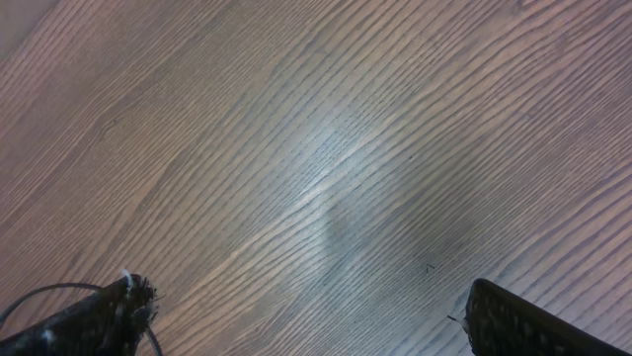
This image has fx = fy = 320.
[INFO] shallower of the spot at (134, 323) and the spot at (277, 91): The spot at (134, 323)
